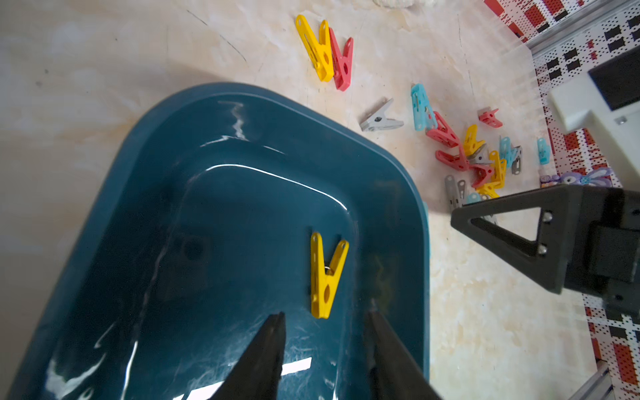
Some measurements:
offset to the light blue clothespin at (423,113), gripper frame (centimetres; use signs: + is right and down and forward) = 11.9, -5.1, 21.9
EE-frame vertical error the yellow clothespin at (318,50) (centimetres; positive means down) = -10.7
